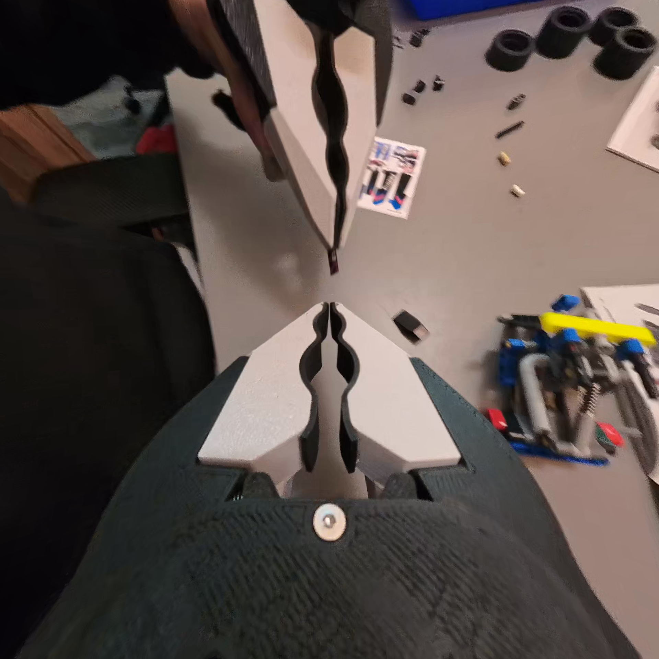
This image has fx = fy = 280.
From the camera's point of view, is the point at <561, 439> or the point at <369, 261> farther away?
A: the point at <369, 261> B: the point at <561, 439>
A

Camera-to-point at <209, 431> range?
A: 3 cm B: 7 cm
B

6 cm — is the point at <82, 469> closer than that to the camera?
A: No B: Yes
A

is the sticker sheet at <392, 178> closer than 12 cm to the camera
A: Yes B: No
B

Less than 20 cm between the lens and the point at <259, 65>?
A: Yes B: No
A

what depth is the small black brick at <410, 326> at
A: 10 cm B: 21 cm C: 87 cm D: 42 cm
B

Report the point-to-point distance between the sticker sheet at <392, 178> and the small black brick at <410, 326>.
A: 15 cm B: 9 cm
A

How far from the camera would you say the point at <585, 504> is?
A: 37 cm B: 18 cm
B

